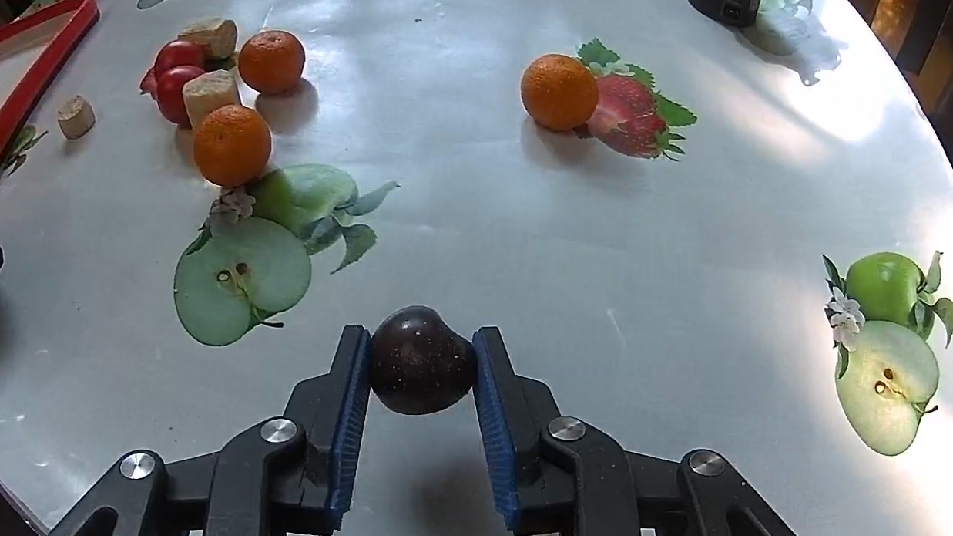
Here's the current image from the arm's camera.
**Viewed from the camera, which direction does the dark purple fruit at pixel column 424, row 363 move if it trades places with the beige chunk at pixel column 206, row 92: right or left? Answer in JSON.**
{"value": "left"}

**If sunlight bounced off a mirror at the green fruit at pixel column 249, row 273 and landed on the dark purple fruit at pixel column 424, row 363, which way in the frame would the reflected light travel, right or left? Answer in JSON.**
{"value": "right"}

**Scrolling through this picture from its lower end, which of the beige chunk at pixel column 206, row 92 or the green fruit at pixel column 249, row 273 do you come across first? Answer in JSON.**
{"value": "the green fruit"}

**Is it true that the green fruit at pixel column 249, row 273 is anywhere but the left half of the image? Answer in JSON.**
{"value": "no"}

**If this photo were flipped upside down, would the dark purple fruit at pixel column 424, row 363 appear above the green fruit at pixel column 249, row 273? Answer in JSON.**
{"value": "yes"}

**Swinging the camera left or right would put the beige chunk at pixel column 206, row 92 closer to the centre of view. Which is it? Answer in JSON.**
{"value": "left"}

